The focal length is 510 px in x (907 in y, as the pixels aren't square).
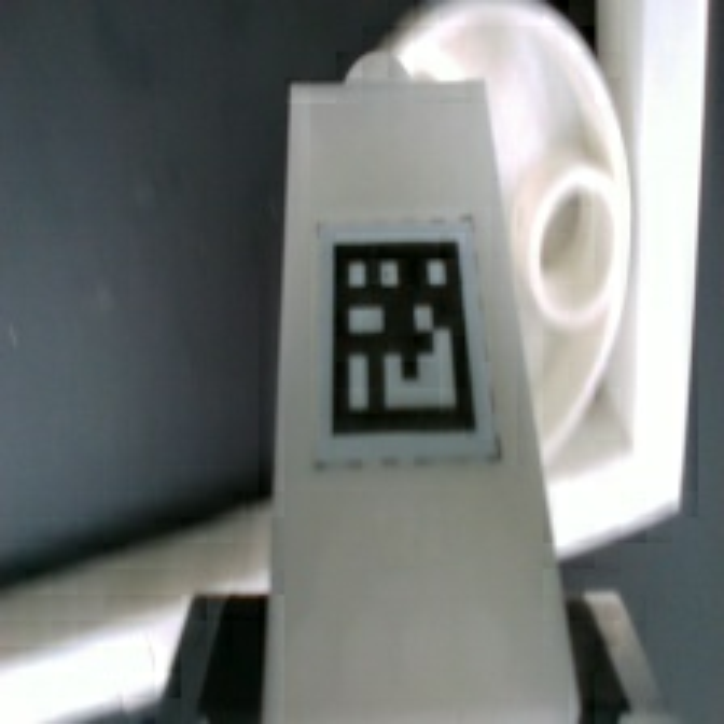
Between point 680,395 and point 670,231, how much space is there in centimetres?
3.8

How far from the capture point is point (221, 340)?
0.662 ft

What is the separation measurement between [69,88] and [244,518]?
111 millimetres

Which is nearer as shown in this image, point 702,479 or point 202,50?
point 202,50

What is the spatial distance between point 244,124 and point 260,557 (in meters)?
0.093

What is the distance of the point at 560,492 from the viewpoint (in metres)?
0.195

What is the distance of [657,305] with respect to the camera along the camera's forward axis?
18.1 cm

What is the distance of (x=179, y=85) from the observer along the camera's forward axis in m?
0.180

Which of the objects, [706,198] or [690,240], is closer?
[690,240]

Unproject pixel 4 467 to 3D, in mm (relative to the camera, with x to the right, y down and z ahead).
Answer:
(-146, 25, 206)

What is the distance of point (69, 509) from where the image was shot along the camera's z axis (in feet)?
0.698

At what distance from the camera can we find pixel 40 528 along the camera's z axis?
8.41 inches

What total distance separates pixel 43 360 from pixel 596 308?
207 mm

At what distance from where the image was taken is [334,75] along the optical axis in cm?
18.3

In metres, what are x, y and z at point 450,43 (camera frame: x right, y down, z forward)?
(0.026, -0.055, 0.161)

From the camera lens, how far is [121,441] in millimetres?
208

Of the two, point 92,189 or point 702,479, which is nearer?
point 92,189
